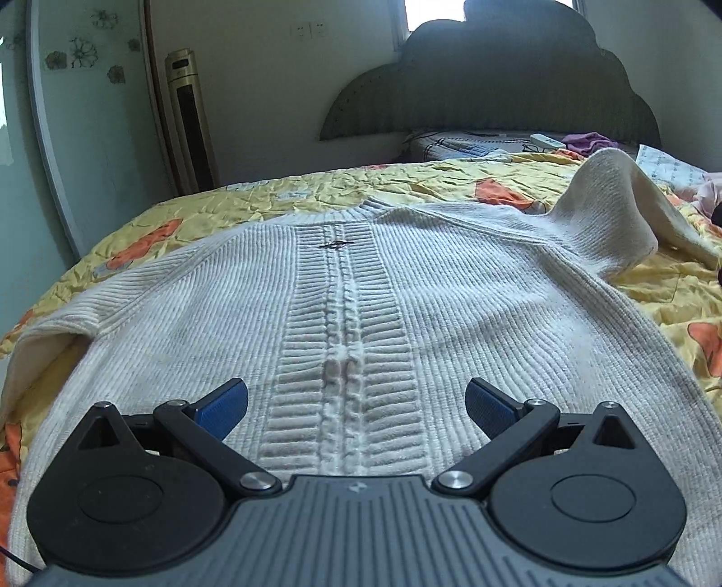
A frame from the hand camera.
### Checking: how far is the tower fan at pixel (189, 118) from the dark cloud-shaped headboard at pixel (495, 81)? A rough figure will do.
136 centimeters

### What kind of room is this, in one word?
Bedroom

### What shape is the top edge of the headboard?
It is scalloped, with rounded curves like a cloud.

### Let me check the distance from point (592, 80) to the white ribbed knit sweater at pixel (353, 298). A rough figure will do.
195 centimeters

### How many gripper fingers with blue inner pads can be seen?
Two fingers

